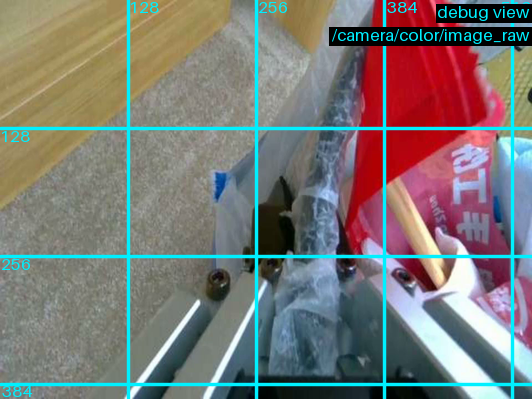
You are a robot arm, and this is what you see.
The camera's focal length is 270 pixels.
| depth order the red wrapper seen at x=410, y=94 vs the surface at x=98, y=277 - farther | the surface at x=98, y=277 |
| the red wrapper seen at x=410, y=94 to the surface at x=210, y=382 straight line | 82 millimeters |
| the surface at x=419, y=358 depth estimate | 66 millimeters |
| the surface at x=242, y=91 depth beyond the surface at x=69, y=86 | 161 millimeters |
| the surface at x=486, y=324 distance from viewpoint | 71 millimeters |
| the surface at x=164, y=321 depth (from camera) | 77 millimeters |
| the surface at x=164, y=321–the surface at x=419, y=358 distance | 68 millimeters |
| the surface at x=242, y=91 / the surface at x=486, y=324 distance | 460 millimeters |
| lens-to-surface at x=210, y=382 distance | 62 millimeters |
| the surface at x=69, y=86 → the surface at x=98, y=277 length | 178 millimeters |
